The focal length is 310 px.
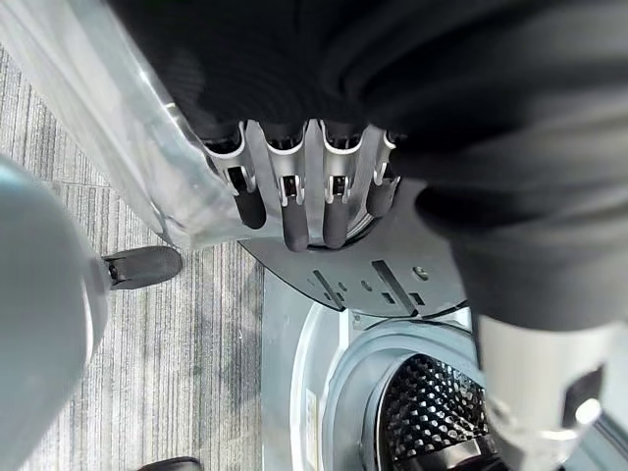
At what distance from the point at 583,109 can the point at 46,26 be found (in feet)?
0.70

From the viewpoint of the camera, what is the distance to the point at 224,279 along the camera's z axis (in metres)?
0.61

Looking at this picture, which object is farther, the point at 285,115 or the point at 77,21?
the point at 77,21

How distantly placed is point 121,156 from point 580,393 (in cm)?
24.1

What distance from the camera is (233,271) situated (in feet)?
2.03

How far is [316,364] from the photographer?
16.43 inches

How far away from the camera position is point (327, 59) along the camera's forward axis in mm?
61

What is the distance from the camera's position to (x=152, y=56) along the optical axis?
6.7 centimetres

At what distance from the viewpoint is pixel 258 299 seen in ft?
2.09

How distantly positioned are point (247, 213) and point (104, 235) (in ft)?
1.66

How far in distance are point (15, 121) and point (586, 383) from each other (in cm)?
72.3

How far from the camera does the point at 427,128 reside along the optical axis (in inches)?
2.40

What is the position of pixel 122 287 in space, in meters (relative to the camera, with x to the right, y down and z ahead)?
(-0.332, 0.055, 0.512)

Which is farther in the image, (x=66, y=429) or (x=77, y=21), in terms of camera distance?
(x=66, y=429)

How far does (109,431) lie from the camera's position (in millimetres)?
524

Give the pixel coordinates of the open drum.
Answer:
(432, 411)

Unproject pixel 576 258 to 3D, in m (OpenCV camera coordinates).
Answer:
(0.046, 0.001, 0.056)

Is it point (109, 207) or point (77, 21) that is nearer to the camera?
point (77, 21)
